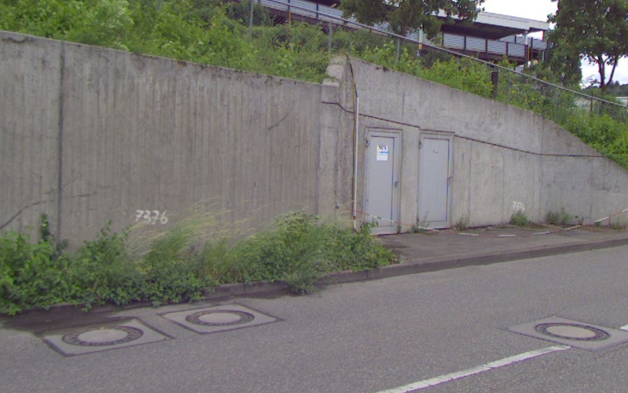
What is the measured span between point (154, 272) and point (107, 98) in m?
2.35

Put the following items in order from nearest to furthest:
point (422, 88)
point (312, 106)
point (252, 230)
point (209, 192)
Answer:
1. point (252, 230)
2. point (209, 192)
3. point (312, 106)
4. point (422, 88)

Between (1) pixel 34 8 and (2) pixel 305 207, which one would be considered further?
(2) pixel 305 207

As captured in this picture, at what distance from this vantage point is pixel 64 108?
776cm

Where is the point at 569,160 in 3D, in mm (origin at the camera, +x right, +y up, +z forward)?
(6389, 888, 15748)

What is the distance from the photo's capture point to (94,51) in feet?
25.9

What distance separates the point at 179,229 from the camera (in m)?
7.88

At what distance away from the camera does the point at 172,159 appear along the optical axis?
340 inches

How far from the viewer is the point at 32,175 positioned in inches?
299

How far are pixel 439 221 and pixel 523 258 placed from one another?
3.05m

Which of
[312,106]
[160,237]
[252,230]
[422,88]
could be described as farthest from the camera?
[422,88]

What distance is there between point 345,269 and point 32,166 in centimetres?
423

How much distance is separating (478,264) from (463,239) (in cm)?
181

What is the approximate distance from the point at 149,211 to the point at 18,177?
1723mm

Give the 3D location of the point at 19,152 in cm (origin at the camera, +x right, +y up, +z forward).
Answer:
(-352, 51, 747)

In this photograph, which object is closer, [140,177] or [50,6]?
[140,177]

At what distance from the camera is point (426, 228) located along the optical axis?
13228 millimetres

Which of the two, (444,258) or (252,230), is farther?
(444,258)

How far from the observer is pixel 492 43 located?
2300 inches

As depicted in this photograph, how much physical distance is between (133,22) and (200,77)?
2256 mm

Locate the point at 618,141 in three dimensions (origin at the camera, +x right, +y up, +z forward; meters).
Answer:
(7.85, 1.37, 16.20)

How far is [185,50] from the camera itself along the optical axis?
935 centimetres

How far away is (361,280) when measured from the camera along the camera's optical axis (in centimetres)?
880
